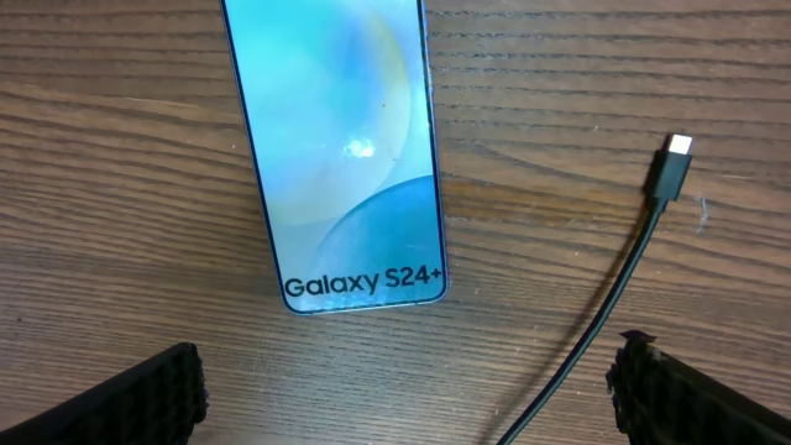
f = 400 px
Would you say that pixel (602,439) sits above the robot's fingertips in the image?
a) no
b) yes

a

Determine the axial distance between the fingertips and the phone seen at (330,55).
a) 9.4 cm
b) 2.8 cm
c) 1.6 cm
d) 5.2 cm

a

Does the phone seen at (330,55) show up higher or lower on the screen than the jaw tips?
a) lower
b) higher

b

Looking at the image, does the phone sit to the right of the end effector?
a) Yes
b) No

b

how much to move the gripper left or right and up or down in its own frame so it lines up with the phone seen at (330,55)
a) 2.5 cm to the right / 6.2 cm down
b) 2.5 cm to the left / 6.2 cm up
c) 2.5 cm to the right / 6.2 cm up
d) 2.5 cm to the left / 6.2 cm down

b

